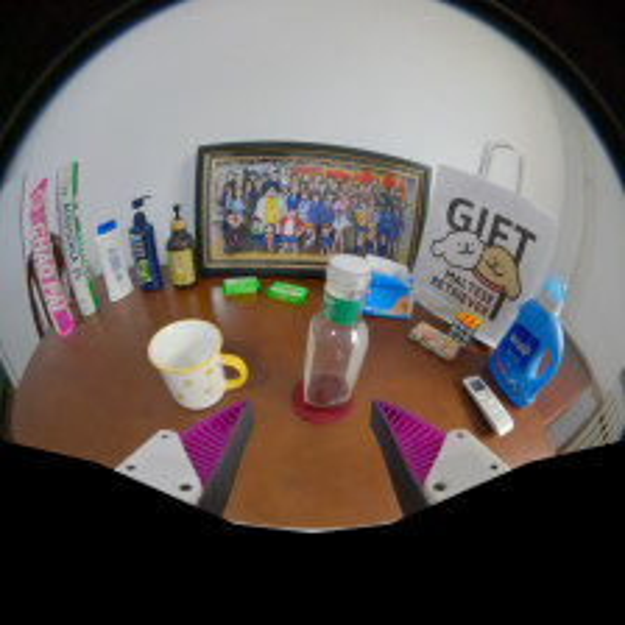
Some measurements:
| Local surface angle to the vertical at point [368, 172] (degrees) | 4 |
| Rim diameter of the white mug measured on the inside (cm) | 8.7 |
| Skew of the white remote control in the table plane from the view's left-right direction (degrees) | 80 |
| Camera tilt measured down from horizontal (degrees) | 35 |
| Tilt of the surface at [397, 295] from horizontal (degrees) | 80 |
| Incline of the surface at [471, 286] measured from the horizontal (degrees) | 88 |
